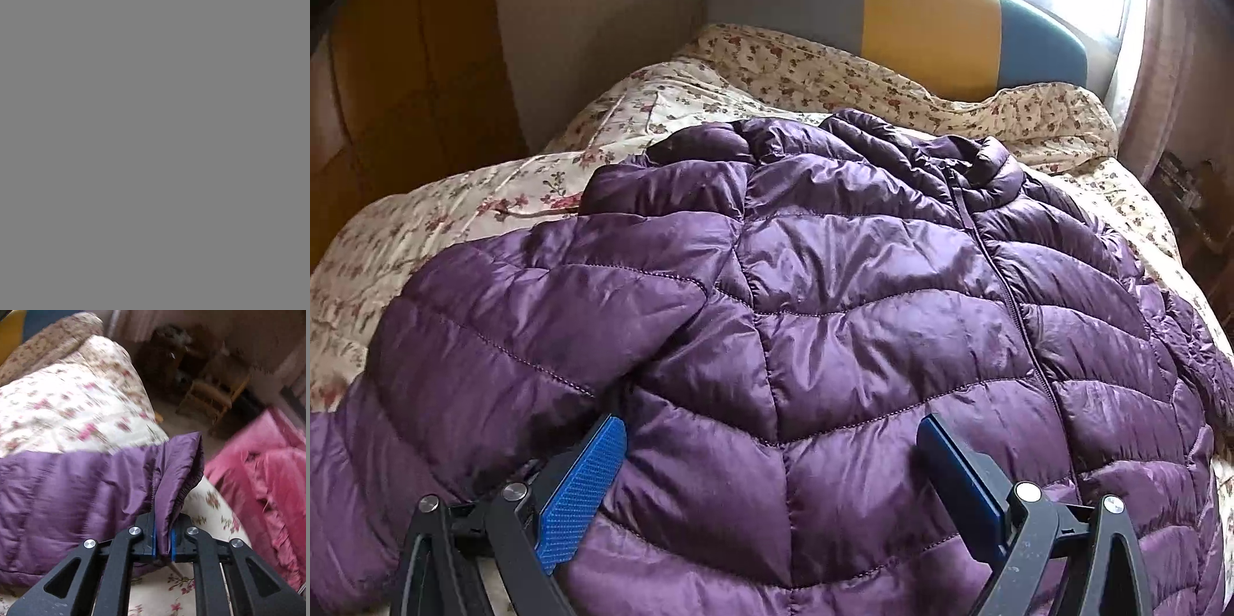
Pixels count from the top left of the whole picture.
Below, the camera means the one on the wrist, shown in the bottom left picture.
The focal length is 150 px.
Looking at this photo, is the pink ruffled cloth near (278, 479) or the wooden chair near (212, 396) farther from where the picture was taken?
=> wooden chair
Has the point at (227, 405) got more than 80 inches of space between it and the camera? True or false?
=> False
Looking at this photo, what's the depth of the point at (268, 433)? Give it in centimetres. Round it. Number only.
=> 64
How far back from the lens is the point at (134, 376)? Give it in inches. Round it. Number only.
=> 18
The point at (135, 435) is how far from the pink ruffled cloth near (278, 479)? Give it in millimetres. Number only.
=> 468
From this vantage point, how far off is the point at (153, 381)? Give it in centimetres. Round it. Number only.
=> 126
